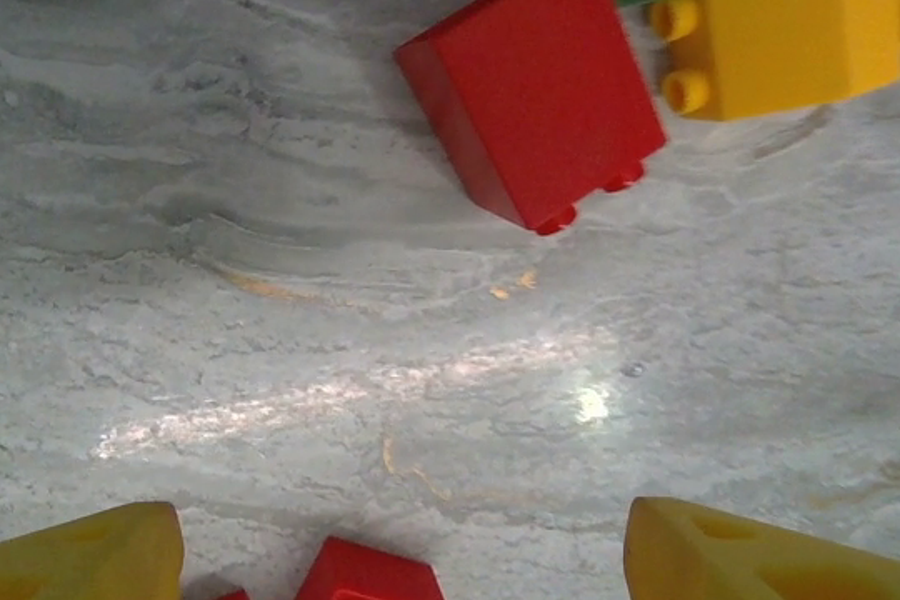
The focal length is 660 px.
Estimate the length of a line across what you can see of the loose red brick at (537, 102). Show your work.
Real size: about 4.0 cm
Endpoints: (446, 152), (632, 52)
Size in pixels = sqrt((632 - 446)^2 + (152 - 52)^2) = 211 px
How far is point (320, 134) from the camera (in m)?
0.138
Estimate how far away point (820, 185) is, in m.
0.168
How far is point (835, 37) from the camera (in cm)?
12.2
